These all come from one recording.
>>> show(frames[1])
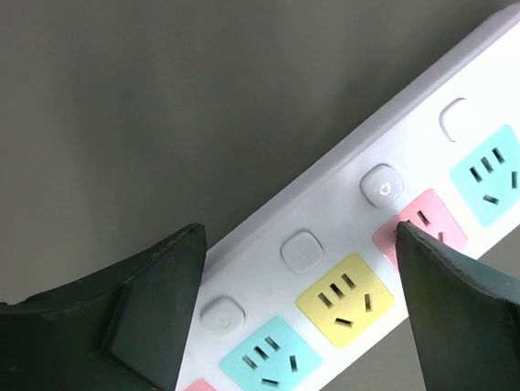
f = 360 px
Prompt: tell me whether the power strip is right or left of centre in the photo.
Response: right

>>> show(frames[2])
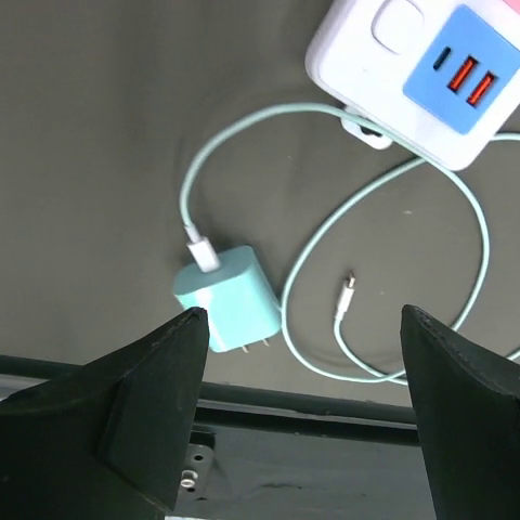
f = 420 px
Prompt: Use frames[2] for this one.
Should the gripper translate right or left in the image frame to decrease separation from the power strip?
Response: right

